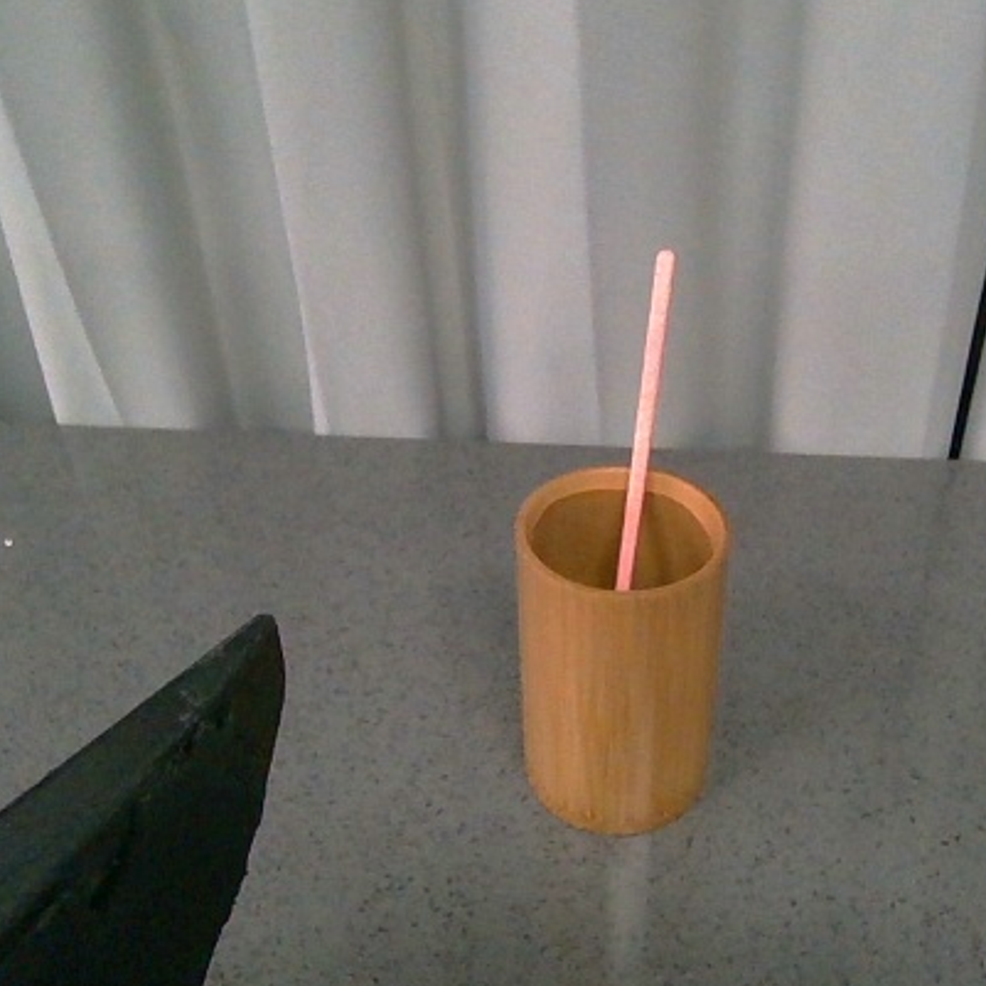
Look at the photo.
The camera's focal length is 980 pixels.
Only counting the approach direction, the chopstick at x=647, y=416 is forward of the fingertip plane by 26.9 cm.
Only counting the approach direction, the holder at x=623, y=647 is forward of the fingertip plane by 18.5 cm.
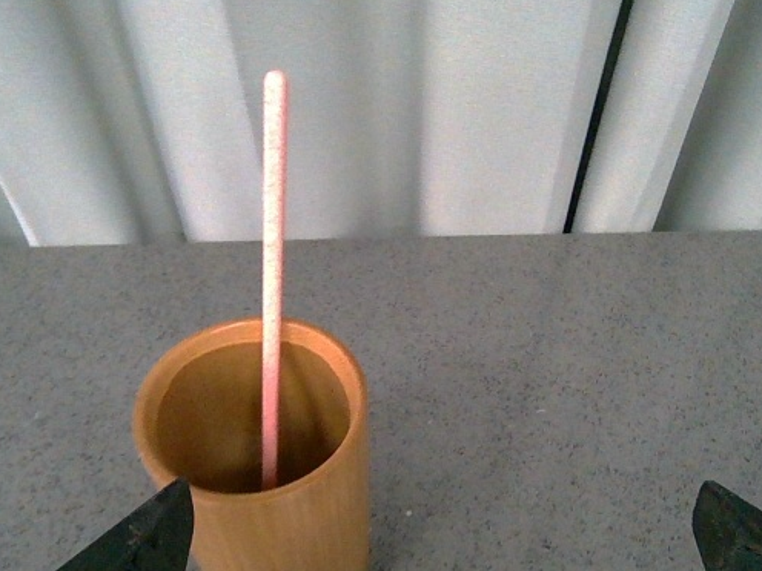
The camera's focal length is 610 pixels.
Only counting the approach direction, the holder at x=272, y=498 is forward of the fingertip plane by 6.3 cm.
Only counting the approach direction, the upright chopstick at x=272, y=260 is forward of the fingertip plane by 13.5 cm.
